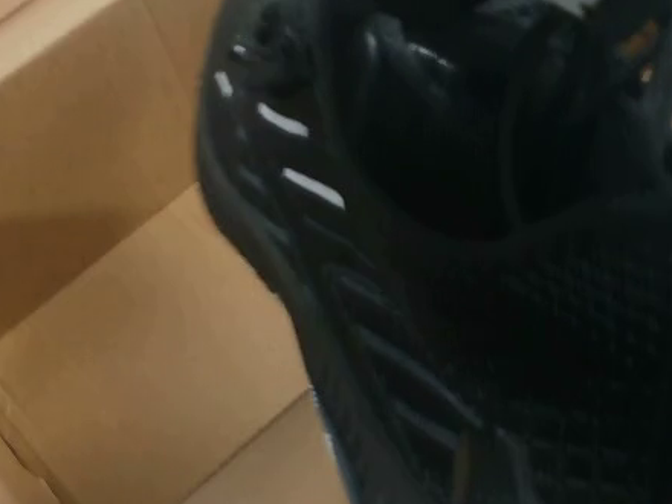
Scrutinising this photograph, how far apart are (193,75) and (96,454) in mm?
195

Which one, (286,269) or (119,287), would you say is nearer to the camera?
(286,269)

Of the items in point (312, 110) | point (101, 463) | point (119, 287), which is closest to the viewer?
point (312, 110)

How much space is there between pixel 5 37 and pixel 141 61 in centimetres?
9.8

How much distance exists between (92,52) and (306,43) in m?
0.270

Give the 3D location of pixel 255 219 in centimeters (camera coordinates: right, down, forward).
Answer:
(-1.9, -0.8, 22.3)

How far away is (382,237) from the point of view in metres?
0.174

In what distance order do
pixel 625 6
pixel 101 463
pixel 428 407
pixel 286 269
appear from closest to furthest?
pixel 625 6 < pixel 428 407 < pixel 286 269 < pixel 101 463

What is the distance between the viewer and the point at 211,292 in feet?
1.579

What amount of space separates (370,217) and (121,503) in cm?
29.5

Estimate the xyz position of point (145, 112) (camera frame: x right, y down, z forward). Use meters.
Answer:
(-0.095, -0.069, 0.472)

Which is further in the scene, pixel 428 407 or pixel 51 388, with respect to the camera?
pixel 51 388

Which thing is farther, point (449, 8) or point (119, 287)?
point (119, 287)

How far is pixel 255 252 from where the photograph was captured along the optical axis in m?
0.232

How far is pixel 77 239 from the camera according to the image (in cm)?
48.6

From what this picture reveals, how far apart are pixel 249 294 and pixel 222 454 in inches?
3.46

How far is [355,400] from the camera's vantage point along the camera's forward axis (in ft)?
0.592

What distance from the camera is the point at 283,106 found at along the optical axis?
200 millimetres

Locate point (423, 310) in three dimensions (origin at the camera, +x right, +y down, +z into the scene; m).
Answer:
(0.016, 0.011, 0.171)

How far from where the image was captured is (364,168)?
0.592ft

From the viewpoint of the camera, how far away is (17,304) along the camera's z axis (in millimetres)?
485

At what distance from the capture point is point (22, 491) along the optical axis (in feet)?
1.221
